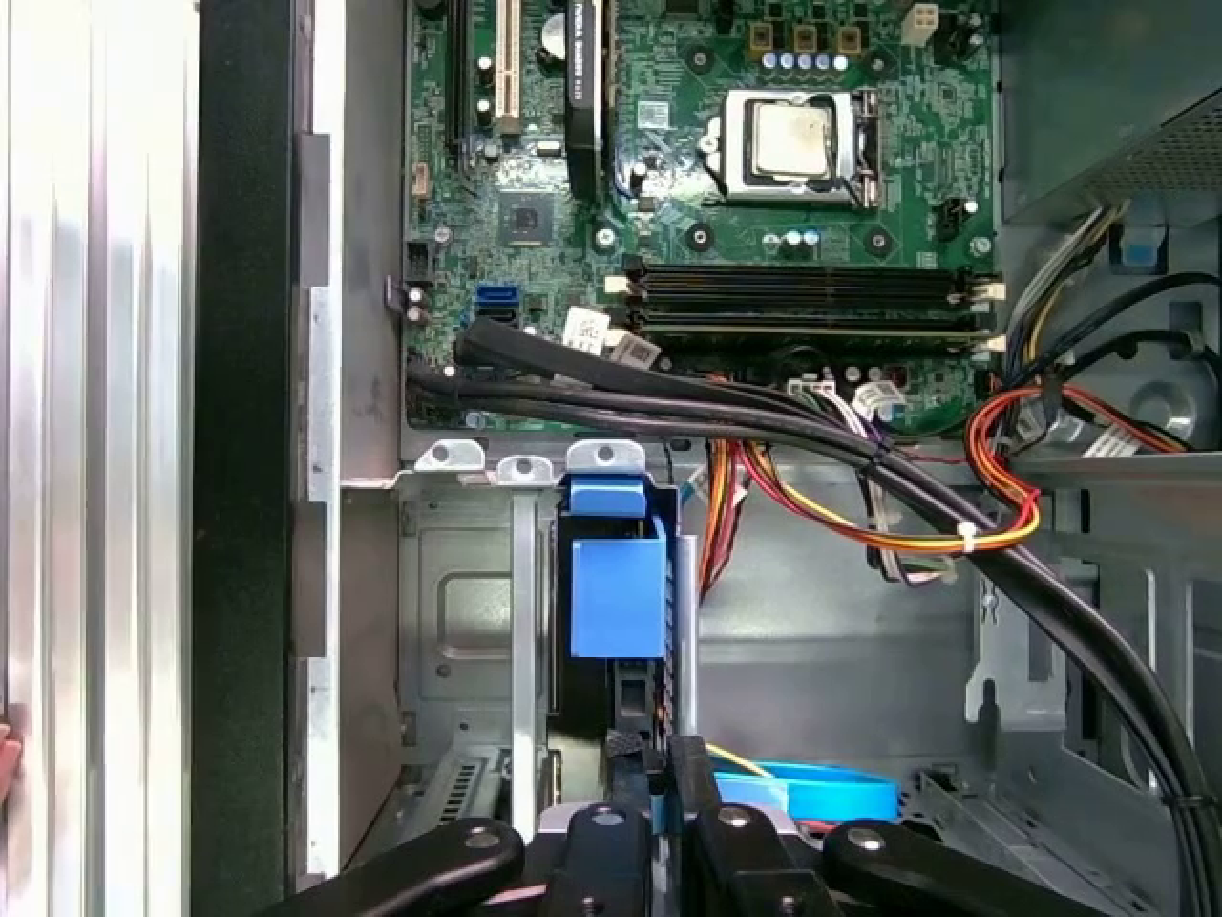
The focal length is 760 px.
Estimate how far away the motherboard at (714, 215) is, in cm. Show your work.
Real size ≈ 24.5 cm
Endpoints: (405, 215), (993, 215)
Size in pixels = 993 - 405 = 588 px
Distance from the camera = focal length × real size / size in pixels = 760 × 24.5 / 588 = 31.7 cm
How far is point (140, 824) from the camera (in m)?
0.316
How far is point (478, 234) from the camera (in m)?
0.305
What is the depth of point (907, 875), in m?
0.095
